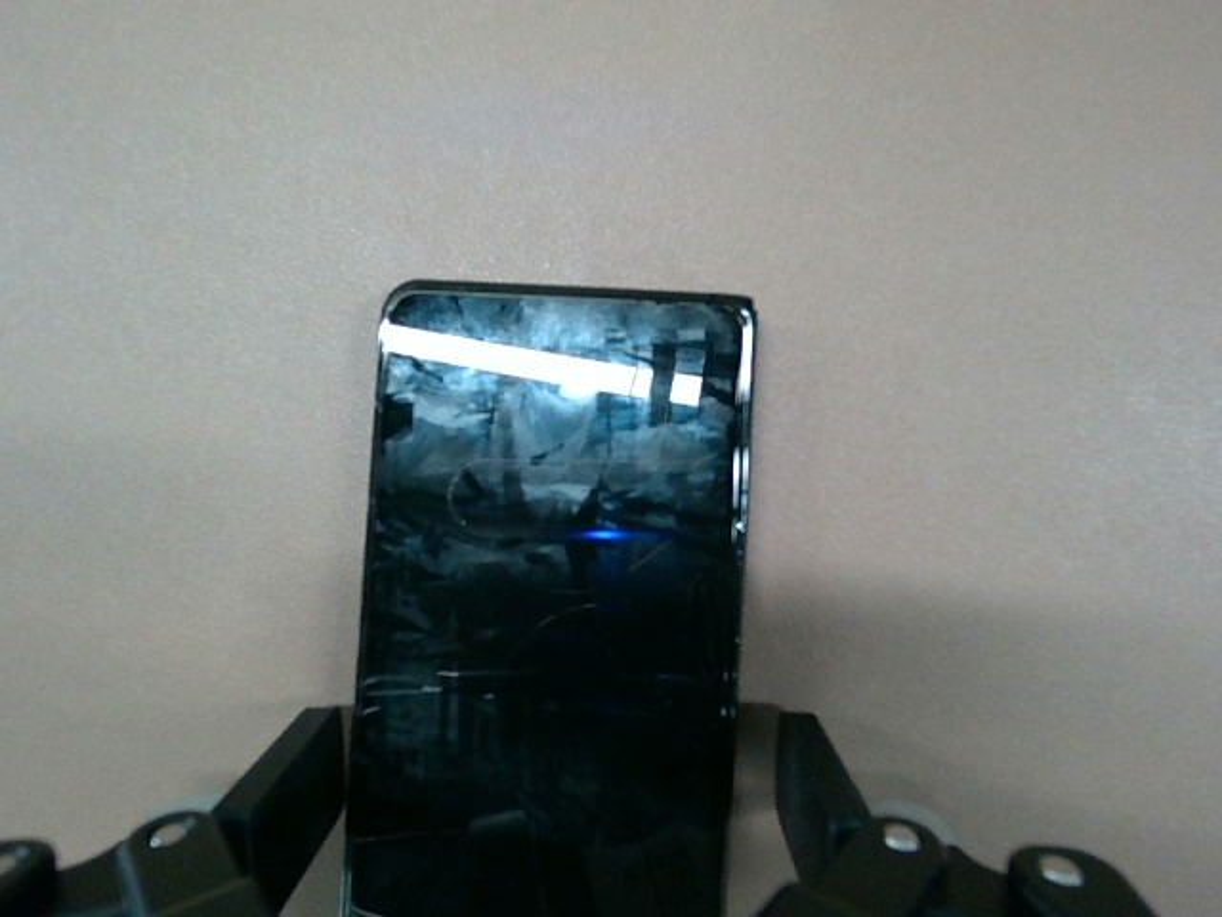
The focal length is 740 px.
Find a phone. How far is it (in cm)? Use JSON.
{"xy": [541, 765], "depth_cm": 13.7}
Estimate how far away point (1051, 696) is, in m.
0.148
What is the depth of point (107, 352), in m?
0.151
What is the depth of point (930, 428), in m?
0.149
